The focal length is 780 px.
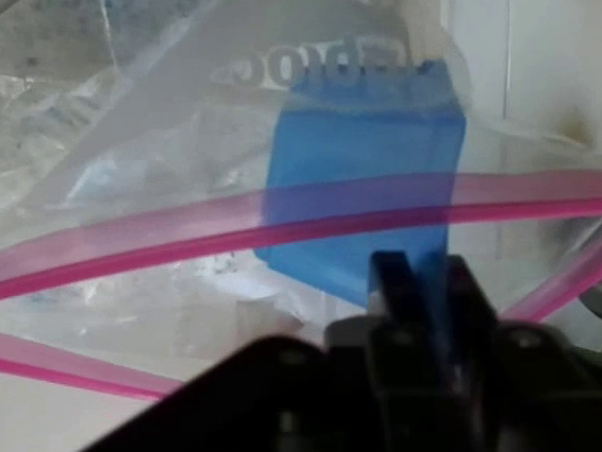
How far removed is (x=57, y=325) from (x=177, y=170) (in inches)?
3.40

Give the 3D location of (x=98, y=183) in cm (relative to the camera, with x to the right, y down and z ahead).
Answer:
(-7.5, -1.6, 28.4)

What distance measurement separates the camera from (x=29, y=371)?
31.2cm

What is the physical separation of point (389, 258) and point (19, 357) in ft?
0.662

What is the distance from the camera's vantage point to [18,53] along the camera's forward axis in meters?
0.274

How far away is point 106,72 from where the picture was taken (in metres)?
0.294

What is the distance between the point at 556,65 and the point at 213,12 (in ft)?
1.126

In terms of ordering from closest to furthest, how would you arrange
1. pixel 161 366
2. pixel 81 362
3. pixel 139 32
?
pixel 139 32, pixel 81 362, pixel 161 366

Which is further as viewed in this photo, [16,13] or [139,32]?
[139,32]

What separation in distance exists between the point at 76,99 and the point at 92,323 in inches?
3.94

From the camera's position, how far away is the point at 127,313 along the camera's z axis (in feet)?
1.116

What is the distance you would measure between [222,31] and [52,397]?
0.170 metres

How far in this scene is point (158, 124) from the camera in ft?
0.962

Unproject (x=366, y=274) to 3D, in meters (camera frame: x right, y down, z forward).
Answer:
(0.014, 0.011, 0.173)

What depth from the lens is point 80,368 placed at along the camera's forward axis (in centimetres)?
33.2

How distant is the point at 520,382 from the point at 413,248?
5.4cm

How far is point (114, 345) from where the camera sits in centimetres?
34.3

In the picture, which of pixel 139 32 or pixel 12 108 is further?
pixel 139 32

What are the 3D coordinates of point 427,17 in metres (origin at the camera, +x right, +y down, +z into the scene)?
(0.073, -0.121, 0.454)

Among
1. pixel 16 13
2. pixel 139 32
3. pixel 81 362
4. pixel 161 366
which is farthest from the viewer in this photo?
pixel 161 366

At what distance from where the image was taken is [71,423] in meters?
0.337

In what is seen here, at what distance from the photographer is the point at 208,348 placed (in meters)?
0.376
